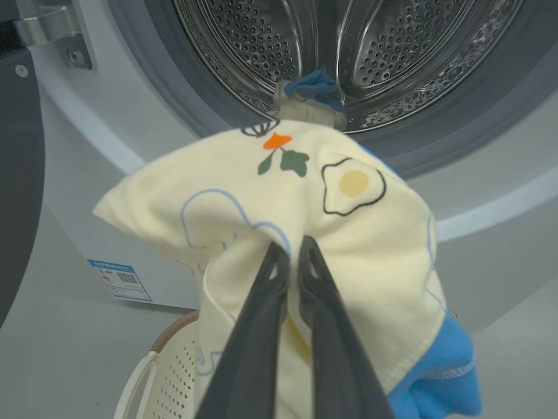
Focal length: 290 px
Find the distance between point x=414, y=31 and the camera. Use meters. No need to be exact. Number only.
0.45
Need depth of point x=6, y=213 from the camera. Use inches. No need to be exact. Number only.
7
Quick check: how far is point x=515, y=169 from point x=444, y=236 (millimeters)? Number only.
87
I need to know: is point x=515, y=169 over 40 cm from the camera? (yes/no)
no
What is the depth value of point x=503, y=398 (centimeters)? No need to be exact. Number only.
41
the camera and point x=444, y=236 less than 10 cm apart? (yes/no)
no
